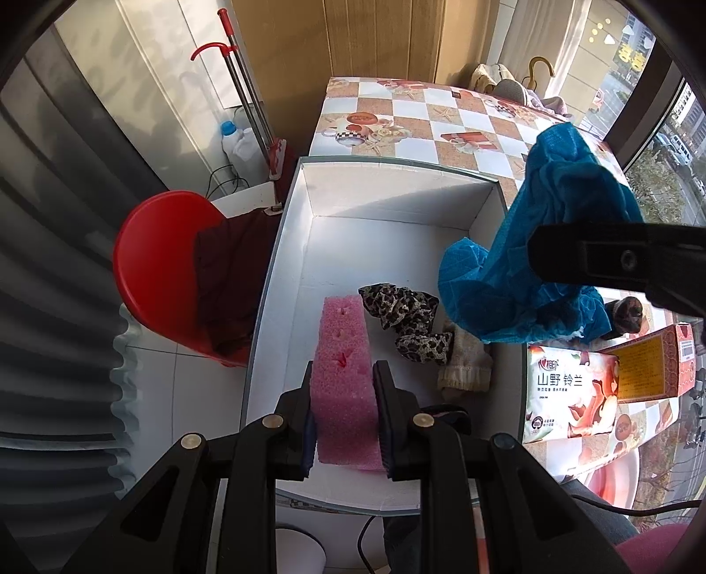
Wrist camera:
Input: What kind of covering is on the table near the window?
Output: The table is covered with a checkered, patterned tablecloth.
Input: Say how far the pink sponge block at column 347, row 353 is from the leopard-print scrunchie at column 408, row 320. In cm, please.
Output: Roughly 14.4 centimetres
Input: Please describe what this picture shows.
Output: A black gripper holds a pink, porous block above an open white box containing a few soft items, with a table, a red seat and a window nearby.
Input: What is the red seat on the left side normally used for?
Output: Sitting on.
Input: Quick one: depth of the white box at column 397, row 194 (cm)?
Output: Roughly 27.4 centimetres
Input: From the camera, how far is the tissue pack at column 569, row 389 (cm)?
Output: Roughly 18.4 centimetres
